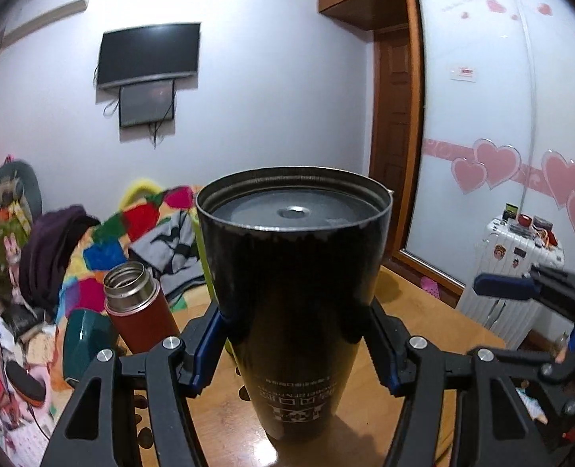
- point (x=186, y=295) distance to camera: 46.7 cm
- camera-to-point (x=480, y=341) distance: 22.3 cm
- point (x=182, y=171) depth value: 164.0 cm
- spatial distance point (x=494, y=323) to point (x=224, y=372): 104.5 cm
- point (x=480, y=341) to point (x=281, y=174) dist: 32.9 cm
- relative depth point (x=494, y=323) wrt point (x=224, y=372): 45.3 cm
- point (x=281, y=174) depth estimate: 10.6 cm
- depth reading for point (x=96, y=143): 121.4 cm
